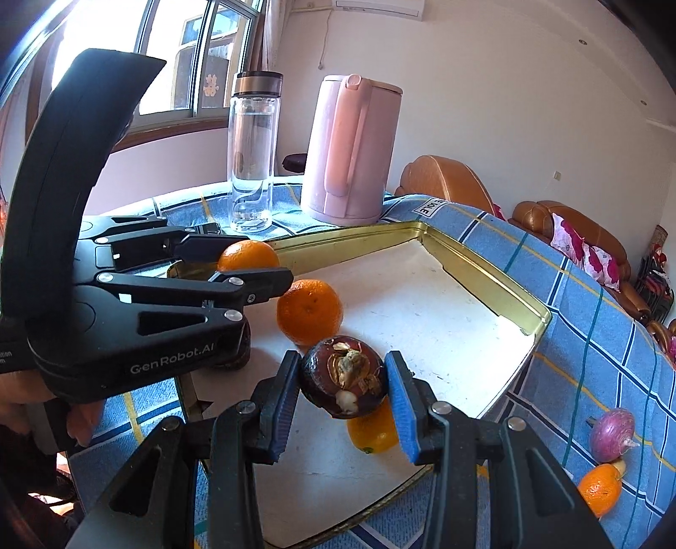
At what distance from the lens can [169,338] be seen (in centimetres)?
6.7

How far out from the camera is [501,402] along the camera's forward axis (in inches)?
6.47

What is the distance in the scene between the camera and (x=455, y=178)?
1113 millimetres

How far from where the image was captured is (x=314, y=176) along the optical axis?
0.357 meters

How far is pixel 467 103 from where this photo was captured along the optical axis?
1649 mm

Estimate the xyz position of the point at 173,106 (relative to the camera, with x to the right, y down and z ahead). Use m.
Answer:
(-1.020, -1.126, 1.027)

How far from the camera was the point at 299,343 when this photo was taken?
0.172 m

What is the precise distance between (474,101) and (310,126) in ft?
5.008

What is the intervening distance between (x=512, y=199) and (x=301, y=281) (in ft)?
8.875

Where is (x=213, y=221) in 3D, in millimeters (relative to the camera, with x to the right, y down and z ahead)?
(-186, -102, 337)

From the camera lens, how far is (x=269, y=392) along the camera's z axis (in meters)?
0.086

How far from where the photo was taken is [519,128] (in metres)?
1.639

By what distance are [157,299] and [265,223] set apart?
275mm

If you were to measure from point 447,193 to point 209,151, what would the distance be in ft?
4.532

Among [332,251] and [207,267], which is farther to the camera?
[332,251]

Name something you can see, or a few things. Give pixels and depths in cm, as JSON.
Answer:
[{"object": "bumpy dark brown fruit", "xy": [342, 379], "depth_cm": 10.1}]

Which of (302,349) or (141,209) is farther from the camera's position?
(141,209)

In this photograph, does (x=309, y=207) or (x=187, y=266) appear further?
(x=309, y=207)
